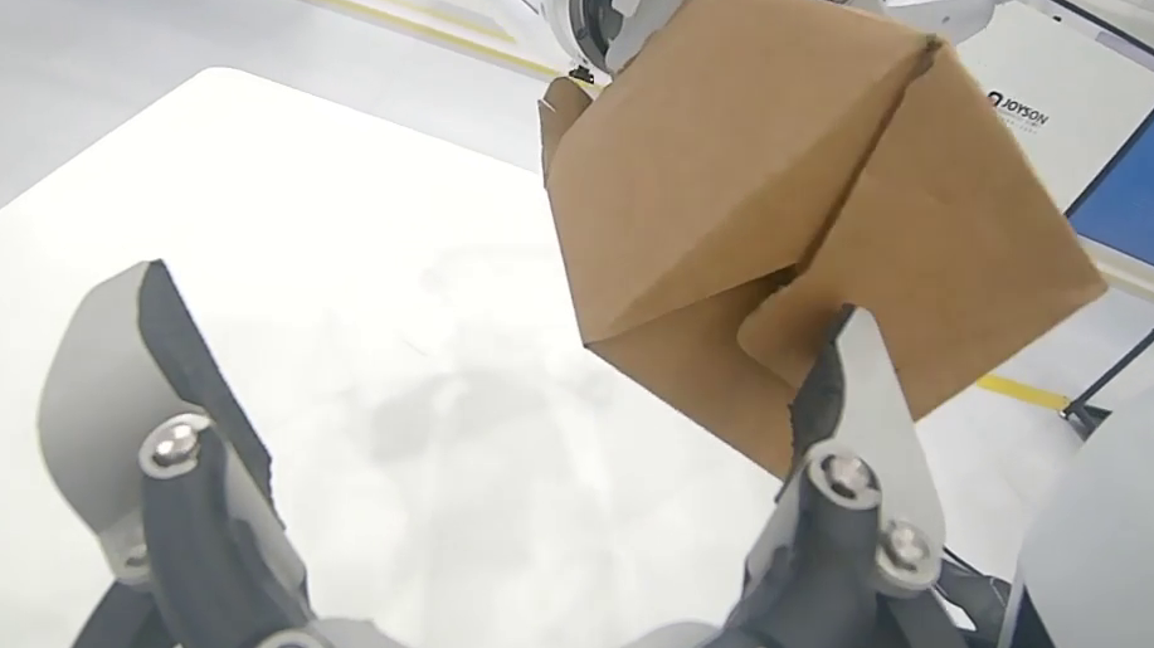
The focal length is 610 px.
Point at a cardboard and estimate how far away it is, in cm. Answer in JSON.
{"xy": [790, 159], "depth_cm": 10.2}
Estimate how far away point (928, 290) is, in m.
0.117
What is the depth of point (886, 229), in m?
0.109
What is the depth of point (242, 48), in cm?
217.4
